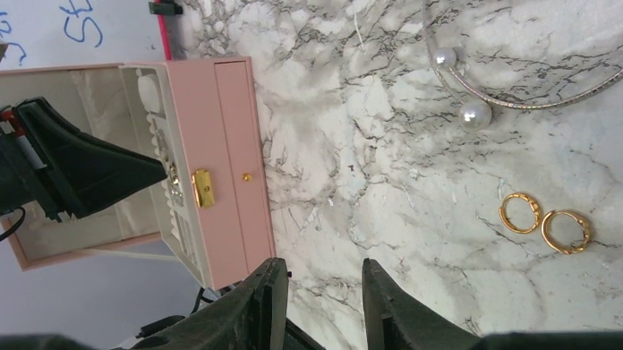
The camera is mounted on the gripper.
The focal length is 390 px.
From the image, the width of the pearl at (475, 114) is estimated at 1.4 cm.
distance from the pink jewelry box at (201, 210) to the pearl at (475, 114) is roughly 28.1 cm
As for the pink jewelry box and the pearl at (475, 114), the farther away is the pink jewelry box.
